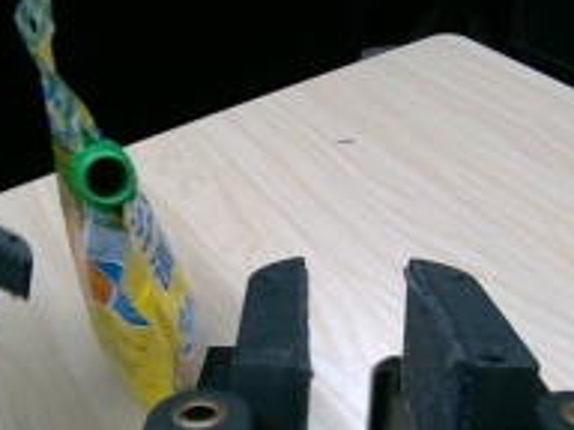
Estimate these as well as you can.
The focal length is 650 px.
Relative to the camera, point (x=393, y=103) sits at a depth of 59.7 cm.
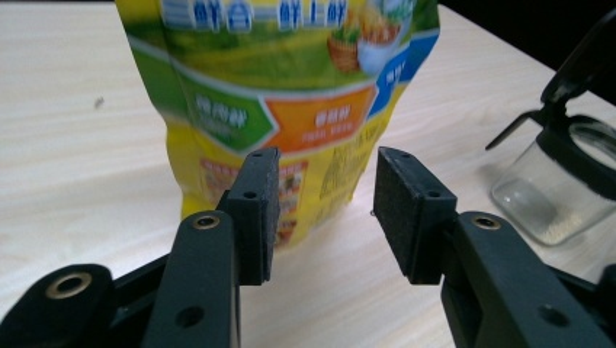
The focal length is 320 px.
Relative to the camera, point (x=333, y=322) sits at a depth of 19.6 cm.
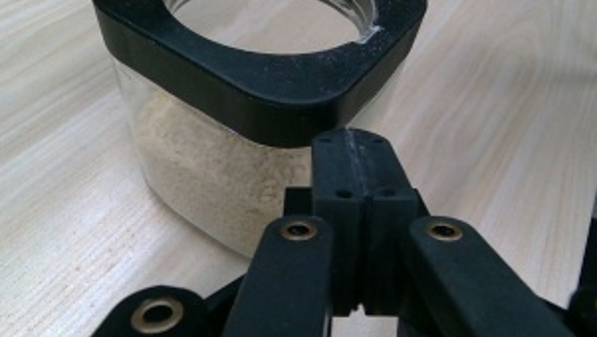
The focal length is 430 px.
Relative to the camera, point (x=411, y=117) sits at a depth of 21.3 cm.
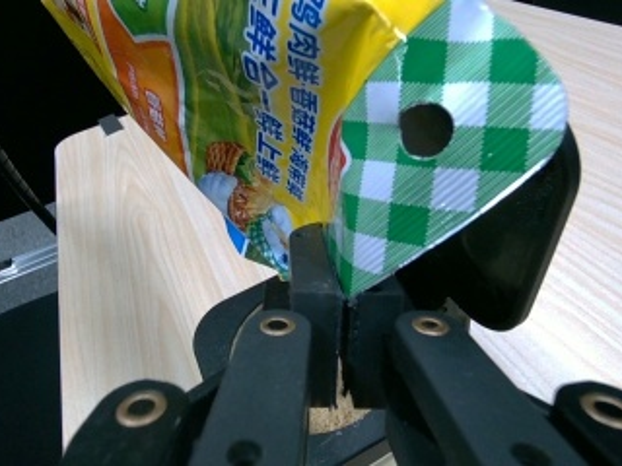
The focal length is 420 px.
Relative to the camera, the jar at pixel (x=510, y=253) sits at a depth of 10.9 cm.
